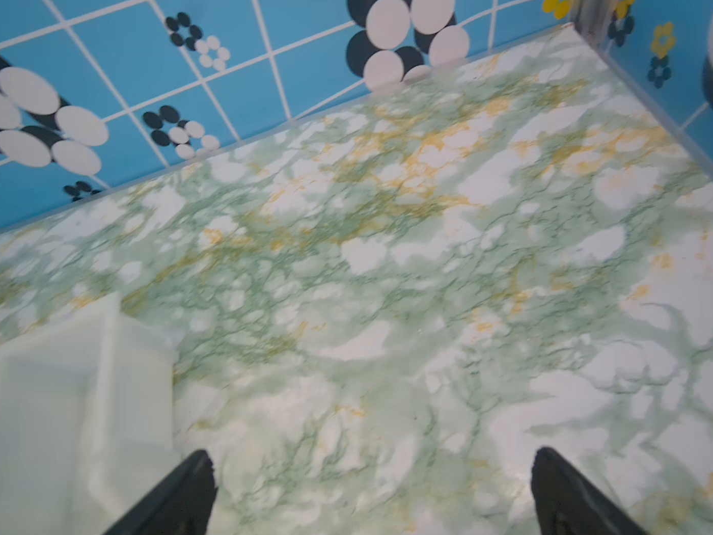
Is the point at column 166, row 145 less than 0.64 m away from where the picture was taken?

yes

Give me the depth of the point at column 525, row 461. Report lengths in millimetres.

230 mm

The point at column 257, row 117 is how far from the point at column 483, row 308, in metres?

0.394 m

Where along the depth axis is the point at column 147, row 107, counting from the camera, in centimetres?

45.3 cm

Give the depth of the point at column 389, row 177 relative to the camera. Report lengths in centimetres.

38.4 cm

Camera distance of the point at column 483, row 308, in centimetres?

28.7 cm

